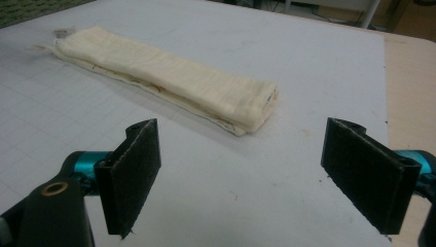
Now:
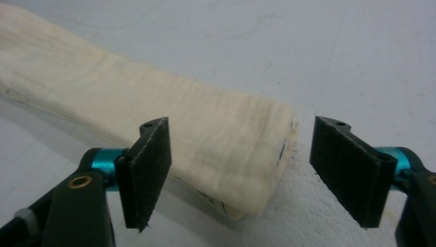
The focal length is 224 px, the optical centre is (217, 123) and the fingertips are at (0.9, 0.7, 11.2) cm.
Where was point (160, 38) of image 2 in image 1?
[179, 47]
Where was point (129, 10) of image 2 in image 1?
[156, 30]
